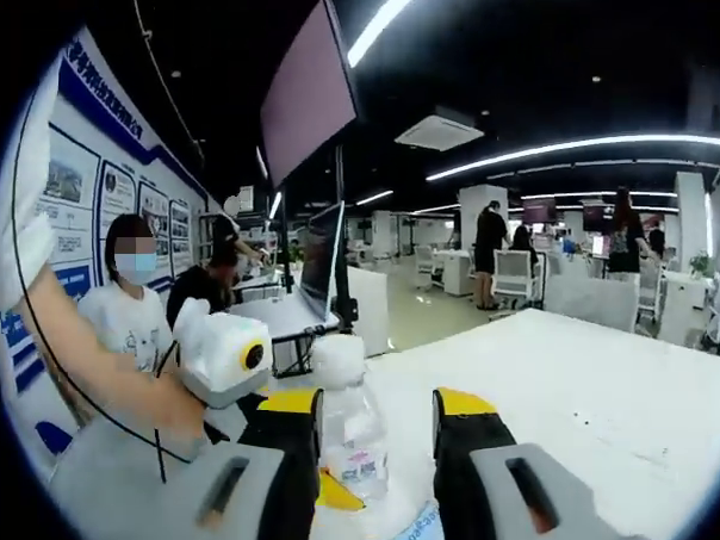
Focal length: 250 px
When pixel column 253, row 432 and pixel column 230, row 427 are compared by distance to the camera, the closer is pixel column 253, row 432.
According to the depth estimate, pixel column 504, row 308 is 3.04 metres from the camera.
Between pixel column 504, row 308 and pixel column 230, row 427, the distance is 3.51 metres.
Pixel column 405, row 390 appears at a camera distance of 0.48 metres.
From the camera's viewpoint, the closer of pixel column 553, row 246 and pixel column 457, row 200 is pixel column 553, row 246.
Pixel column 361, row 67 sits 1.70 metres from the camera.
